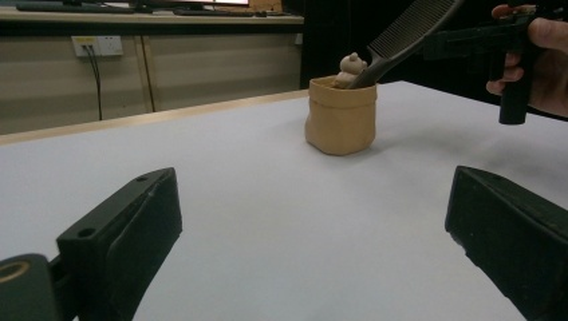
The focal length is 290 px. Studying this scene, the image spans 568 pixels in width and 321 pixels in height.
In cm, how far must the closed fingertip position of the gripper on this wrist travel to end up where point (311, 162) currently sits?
20.7

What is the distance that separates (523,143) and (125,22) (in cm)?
132.6

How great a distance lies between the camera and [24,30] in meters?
1.02

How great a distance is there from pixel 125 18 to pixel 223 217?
123.2 centimetres

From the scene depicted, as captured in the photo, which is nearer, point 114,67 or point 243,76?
point 114,67

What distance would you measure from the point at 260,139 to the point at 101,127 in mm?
247

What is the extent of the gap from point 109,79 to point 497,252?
1.52 meters

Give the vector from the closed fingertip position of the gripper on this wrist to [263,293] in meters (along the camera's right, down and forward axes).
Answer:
(-0.023, 0.073, 0.063)

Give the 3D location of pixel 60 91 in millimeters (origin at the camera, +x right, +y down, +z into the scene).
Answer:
(-932, -290, 1201)

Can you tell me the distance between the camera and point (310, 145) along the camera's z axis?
14.07 inches

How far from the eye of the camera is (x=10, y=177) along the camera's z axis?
0.27 meters

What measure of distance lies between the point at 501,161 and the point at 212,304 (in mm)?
358

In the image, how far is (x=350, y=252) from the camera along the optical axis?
0.684 ft

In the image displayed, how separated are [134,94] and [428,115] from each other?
1.33m

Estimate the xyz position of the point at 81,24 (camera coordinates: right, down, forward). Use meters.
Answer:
(-0.770, -0.516, 1.090)

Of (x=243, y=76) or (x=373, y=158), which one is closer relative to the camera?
(x=373, y=158)

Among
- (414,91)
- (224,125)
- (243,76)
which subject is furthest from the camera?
(243,76)

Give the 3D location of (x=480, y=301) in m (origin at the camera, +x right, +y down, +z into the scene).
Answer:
(0.120, 0.087, 0.177)

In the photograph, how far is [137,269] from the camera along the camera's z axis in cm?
6.9

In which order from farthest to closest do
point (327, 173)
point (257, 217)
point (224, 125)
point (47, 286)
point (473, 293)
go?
point (224, 125)
point (327, 173)
point (257, 217)
point (473, 293)
point (47, 286)

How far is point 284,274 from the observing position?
0.19 meters

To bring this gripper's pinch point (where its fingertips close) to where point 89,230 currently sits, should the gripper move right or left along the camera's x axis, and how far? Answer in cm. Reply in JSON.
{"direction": "left", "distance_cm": 5.0}

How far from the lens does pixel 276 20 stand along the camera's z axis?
1.38 m

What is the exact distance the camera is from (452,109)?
511 millimetres

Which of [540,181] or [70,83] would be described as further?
[70,83]

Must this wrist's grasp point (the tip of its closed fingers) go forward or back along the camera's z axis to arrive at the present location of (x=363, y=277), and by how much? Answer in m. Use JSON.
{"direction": "forward", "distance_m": 0.076}

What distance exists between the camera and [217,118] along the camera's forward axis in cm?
42.0
